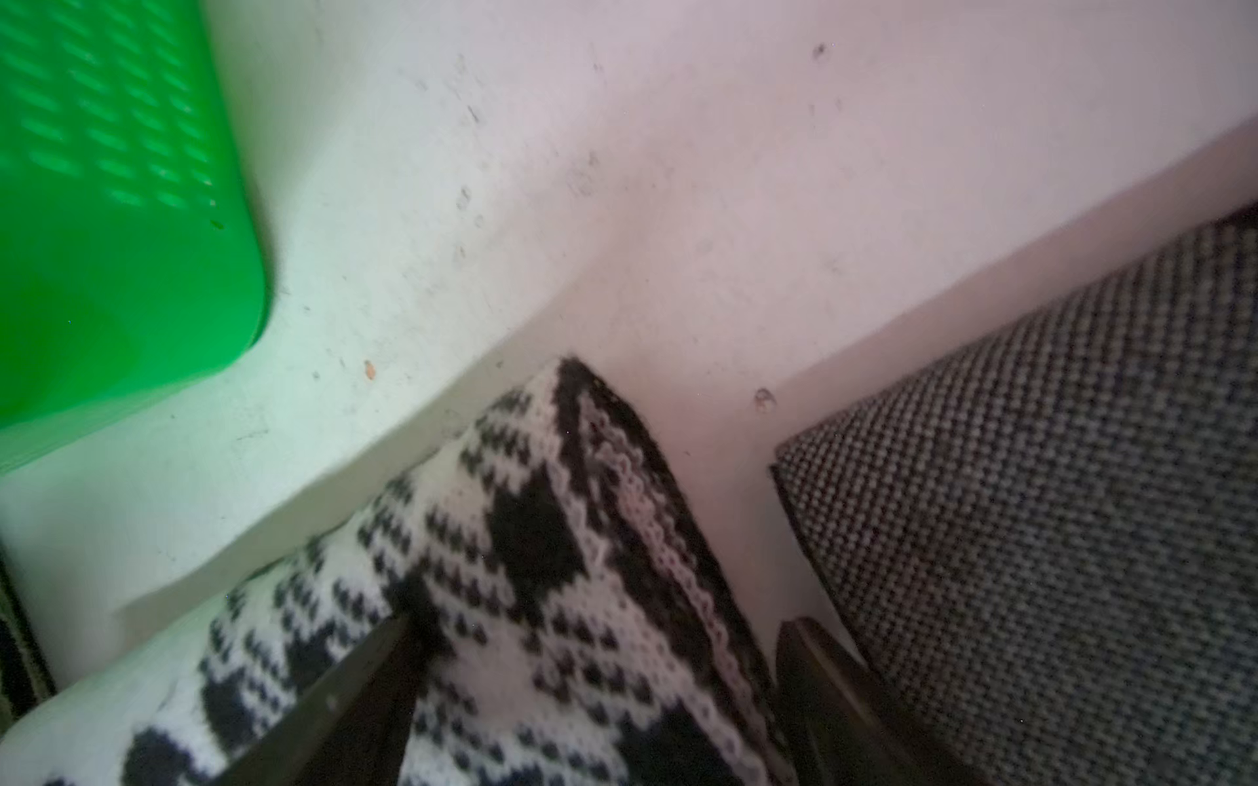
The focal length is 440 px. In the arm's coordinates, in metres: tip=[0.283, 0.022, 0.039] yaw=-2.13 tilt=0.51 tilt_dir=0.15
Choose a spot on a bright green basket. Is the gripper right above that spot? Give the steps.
Bright green basket: at (133, 282)
Going straight down, the gripper lands at: (615, 643)
Gap right in the picture ≈ -0.133 m
Gap up in the picture ≈ 0.075 m
Picture right, in the arm's axes = (cos(yaw), sin(yaw)) = (cos(-2.13), sin(-2.13)) = (-0.531, -0.848)
Picture up, in the arm's axes = (-sin(yaw), cos(yaw)) = (0.848, -0.531)
Move = gap right × picture right + gap up × picture up = -0.133 × (-0.531, -0.848) + 0.075 × (0.848, -0.531) = (0.134, 0.073) m
Goal = tip + move = (0.283, 0.022) + (0.134, 0.073) = (0.417, 0.095) m
Length of the move = √(0.134² + 0.073²) = 0.153 m
Lined up (within 0.02 m)? 0.153 ≥ 0.02, so no
